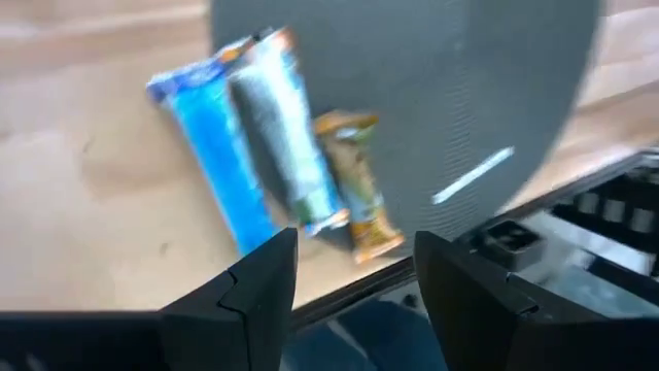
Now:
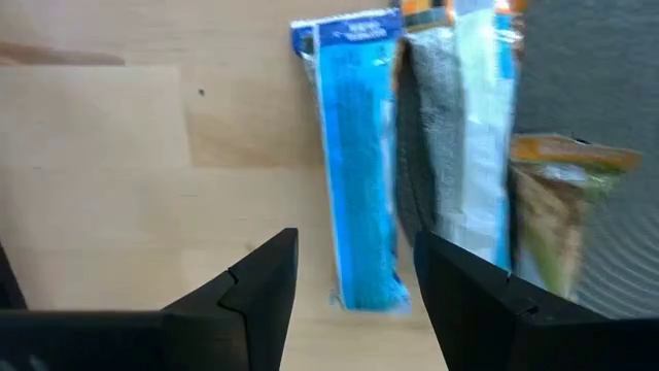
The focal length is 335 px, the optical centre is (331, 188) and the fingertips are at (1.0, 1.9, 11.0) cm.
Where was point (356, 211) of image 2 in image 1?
[235, 192]
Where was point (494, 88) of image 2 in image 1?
[292, 95]
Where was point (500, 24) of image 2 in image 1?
[285, 56]
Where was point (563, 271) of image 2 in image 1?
[366, 188]
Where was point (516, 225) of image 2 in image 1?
[334, 171]
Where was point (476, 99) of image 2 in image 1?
[284, 104]
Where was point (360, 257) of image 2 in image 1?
[247, 221]
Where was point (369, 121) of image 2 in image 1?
[222, 133]
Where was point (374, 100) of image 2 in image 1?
[221, 119]
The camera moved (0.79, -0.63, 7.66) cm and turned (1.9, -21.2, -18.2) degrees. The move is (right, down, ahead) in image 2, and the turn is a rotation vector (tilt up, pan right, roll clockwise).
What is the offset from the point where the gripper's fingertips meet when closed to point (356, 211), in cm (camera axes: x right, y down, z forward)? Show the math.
In image 1: (235, 192)
Lens distortion: small
Corrected for the turn = (235, 192) rotated by (-1.9, 21.2, 18.2) degrees = (361, 193)
Shift in y = 193 − 211 = -18 px
Pixels from centre = 193 − 188 = 5 px
Depth = (focal length × move down − pixels from centre × move ahead) / shift = (335 × (-0.63) − 5 × 7.66) / (-18) = (-211.05 − 38.3) / (-18) = -249.35 / (-18) = 13.9 cm
Right of the camera = (x − centre x) × depth / focal length = (356 − 331) × 13.9 / 335 = 1.0 cm
Down from the camera = (y − centre y) × depth / focal length = (211 − 188) × 13.9 / 335 = 1.0 cm
From the fingertips = (right, down, depth) − fingertips = (1.0, 1.0, 13.9) − (1.0, 1.9, 11.0) = (0.0, -0.9, 2.9) cm
If I closed now, would that point be between the fingertips? no
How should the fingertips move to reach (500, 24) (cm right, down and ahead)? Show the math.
In image 1: (285, 56)
Lens distortion: small
Corrected for the turn = (285, 56) rotated by (-1.9, 21.2, 18.2) degrees = (452, 76)
Shift in y = 76 − 24 = 52 px
Pixels from centre = 76 − 188 = -112 px
Depth = (focal length × move down − pixels from centre × move ahead) / shift = (335 × (-0.63) − (-112) × 7.66) / 52 = (-211.05 − (-857.92)) / 52 = 646.87 / 52 = 12.4 cm
Right of the camera = (x − centre x) × depth / focal length = (500 − 331) × 12.4 / 335 = 6.3 cm
Down from the camera = (y − centre y) × depth / focal length = (24 − 188) × 12.4 / 335 = -6.1 cm
From the fingertips = (right, down, depth) − fingertips = (6.3, -6.1, 12.4) − (1.0, 1.9, 11.0) = (5.3, -8.0, 1.4) cm
If I closed now, would that point be between the fingertips? no
